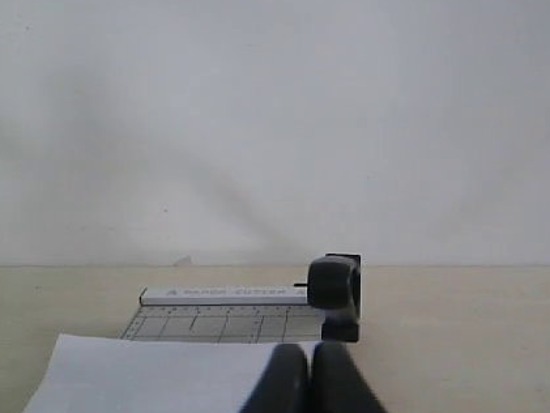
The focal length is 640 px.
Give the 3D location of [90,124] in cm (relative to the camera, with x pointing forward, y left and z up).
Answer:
(68.4, 19.0, 8.5)

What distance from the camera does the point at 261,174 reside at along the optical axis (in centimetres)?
67.6

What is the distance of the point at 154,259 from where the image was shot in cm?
73.5

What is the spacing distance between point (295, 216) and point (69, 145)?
249mm

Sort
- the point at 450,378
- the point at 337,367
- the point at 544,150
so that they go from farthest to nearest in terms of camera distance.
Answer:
the point at 544,150
the point at 450,378
the point at 337,367

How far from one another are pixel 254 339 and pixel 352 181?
22.6cm

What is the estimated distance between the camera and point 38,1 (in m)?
0.645

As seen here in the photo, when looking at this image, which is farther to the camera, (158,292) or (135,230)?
(135,230)

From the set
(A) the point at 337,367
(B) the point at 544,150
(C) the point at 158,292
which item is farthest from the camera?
(B) the point at 544,150

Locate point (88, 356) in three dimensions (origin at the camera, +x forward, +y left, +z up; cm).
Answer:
(48.3, 13.7, -11.0)

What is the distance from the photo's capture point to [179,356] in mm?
486

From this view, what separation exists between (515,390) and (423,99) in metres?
0.284

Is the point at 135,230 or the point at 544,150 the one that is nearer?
the point at 544,150

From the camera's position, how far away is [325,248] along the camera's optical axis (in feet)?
2.289

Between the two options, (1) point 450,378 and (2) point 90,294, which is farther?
(2) point 90,294

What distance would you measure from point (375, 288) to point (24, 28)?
43.3cm

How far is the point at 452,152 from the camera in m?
0.636

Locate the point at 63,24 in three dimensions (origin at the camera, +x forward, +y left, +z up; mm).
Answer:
(649, 205, 178)

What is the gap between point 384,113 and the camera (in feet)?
2.072

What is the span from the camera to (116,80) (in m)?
0.662

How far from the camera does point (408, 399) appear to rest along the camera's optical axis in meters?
0.478

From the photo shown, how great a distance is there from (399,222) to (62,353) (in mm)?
355

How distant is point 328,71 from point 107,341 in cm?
32.1
